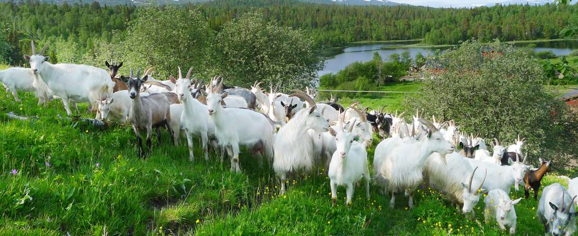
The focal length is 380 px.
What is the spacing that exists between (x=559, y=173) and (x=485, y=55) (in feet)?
31.6

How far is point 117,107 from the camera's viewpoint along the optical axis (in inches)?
345

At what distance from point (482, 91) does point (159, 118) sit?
21.8m

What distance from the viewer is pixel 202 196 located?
5538mm

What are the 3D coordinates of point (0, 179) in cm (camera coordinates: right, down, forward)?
(-344, 73, 464)

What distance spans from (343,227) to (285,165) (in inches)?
66.0

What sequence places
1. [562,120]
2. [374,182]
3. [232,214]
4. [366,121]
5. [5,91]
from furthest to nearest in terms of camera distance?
[562,120], [5,91], [366,121], [374,182], [232,214]

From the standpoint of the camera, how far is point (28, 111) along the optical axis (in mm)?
7783

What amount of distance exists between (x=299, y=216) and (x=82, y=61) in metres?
57.6

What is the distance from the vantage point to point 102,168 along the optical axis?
534cm

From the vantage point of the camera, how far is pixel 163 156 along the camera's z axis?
6.81m

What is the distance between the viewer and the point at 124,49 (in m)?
37.8

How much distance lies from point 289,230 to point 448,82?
77.5 ft

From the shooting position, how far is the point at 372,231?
5444 mm

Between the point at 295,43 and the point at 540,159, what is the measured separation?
2810 centimetres

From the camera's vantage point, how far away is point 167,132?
9576mm

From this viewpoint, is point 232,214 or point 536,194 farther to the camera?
point 536,194

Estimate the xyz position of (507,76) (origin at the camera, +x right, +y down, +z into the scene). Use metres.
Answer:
(14.41, -2.77, 24.91)

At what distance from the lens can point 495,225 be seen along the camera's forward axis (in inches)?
238

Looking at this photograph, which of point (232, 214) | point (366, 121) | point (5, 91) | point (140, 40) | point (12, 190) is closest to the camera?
point (12, 190)

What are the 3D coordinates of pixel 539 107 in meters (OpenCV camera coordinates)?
(14.86, -0.65, 22.42)

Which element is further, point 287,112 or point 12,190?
point 287,112

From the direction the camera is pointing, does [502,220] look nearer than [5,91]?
Yes
